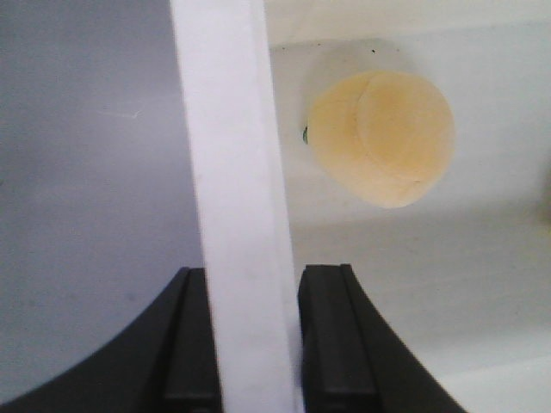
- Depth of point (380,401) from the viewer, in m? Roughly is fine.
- Close to 0.07m.
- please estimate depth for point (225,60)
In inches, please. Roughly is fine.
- I'd estimate 3in.
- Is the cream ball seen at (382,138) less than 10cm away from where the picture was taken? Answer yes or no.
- No
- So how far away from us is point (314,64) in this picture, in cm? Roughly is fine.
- Estimated at 29cm.
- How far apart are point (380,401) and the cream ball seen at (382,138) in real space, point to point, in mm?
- Just about 187mm.
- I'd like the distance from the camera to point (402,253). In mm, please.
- Close to 307mm.
